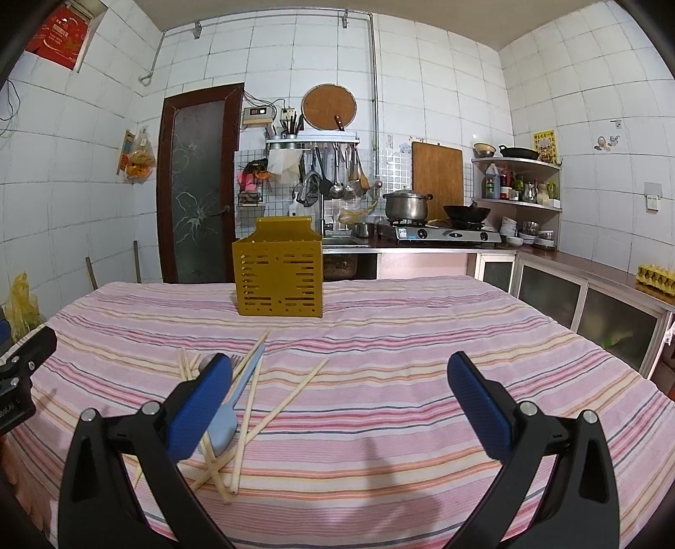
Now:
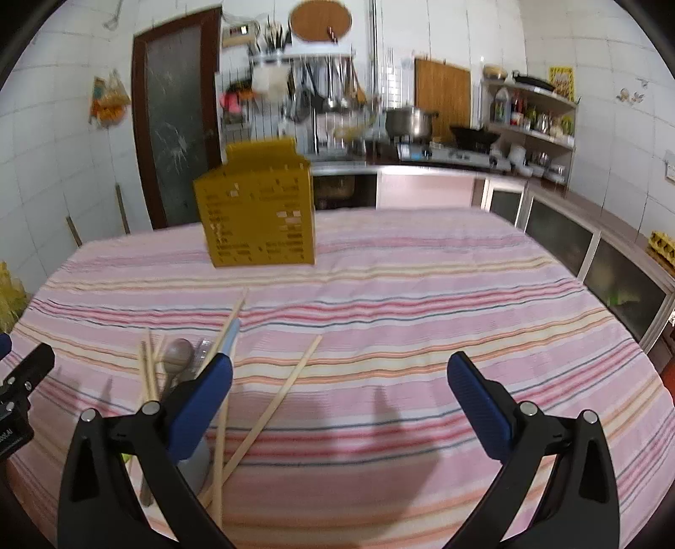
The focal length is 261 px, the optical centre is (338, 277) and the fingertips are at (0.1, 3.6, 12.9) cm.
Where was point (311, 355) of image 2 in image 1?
[320, 368]
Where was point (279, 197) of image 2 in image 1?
[298, 261]
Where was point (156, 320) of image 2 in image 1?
[191, 343]
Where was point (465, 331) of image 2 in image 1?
[440, 355]
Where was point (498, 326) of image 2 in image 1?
[468, 351]
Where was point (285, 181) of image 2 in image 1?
[304, 249]
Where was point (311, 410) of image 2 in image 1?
[318, 400]
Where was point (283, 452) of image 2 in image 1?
[296, 425]
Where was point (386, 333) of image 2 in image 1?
[377, 357]
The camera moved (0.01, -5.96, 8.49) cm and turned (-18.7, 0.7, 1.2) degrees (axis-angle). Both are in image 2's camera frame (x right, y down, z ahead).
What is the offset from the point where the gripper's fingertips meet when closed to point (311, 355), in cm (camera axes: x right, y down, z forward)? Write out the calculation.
Match in image 1: (320, 368)
Lens distortion: small
Corrected for the turn = (320, 368) rotated by (18.7, -0.7, -1.2) degrees = (319, 280)
Parallax in y = 280 - 355 = -75 px
Pixels from centre = 280 - 277 = 3 px
Depth = (focal length * move down - pixels from centre * move ahead) / parallax = (261 * (-5.96) - 3 * 8.49) / (-75) = (-1555.56 - 25.47) / (-75) = -1581.03 / (-75) = 21.1 cm
Right of the camera: about -2.3 cm
Down from the camera: about 6.5 cm
Offset = (right, down, depth) - fingertips = (-2.3, 6.5, 21.1) - (0.1, 3.6, 12.9) = (-2.4, 2.9, 8.2) cm
Would the fingertips close on that exact spot? no
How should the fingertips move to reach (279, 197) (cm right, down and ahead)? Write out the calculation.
Match in image 1: (298, 261)
Lens distortion: too large to triangulate
Estimated depth: about 30.3 cm
Right of the camera: about -7.2 cm
Down from the camera: about -9.8 cm
Offset = (right, down, depth) - fingertips = (-7.2, -9.8, 30.3) - (0.1, 3.6, 12.9) = (-7.3, -13.4, 17.4) cm
Would the fingertips close on that exact spot? no
